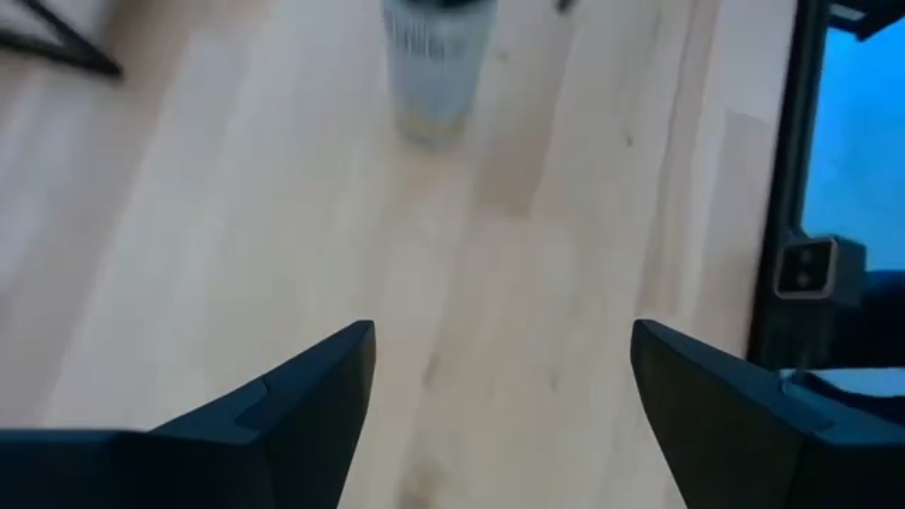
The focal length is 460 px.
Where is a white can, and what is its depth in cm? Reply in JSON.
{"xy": [439, 28], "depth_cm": 22.1}
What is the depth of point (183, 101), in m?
0.333
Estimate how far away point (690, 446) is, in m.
0.082
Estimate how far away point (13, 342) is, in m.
0.301
